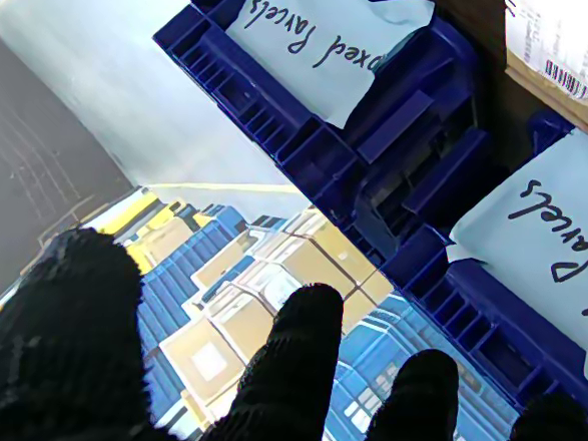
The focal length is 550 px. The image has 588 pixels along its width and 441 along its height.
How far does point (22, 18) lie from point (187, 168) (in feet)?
1.598

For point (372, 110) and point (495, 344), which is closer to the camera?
point (495, 344)

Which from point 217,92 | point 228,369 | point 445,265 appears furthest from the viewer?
point 228,369

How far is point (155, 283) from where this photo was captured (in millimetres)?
680

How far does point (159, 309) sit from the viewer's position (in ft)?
2.167

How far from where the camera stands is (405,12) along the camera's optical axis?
1.069ft

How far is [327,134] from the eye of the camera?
0.327m

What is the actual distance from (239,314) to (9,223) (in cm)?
39.8

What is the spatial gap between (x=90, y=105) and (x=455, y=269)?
73.1 cm

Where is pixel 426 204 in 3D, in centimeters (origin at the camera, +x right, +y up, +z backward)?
(7.7, 0.9, -31.0)

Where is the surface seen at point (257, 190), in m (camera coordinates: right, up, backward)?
(-0.041, 0.037, -0.694)

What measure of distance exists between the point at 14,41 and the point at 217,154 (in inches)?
19.02

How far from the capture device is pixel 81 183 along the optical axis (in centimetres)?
80.9

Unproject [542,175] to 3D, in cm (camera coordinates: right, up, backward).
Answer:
(13.0, 2.3, -26.9)

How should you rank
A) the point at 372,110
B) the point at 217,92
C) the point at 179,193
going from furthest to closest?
the point at 179,193 > the point at 217,92 > the point at 372,110

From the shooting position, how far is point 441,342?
1.730ft

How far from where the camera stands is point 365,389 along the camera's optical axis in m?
0.537

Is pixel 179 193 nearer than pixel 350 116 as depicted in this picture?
No

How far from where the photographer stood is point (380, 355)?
54.6 centimetres

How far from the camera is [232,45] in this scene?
0.377 metres

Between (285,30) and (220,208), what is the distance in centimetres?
35.6

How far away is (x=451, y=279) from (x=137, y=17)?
2.568ft
